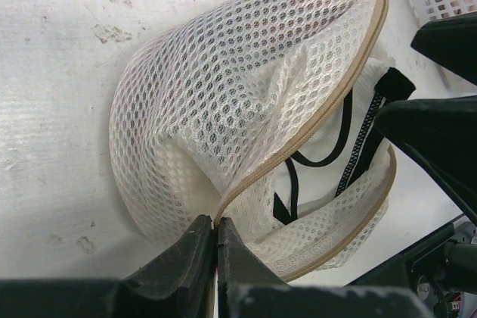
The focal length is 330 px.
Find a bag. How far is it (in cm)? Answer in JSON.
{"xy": [234, 86], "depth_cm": 13.3}
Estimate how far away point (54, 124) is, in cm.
17.4
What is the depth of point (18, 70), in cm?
16.5
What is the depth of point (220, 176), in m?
0.138
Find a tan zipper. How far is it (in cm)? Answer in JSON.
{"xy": [326, 110], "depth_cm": 12.9}
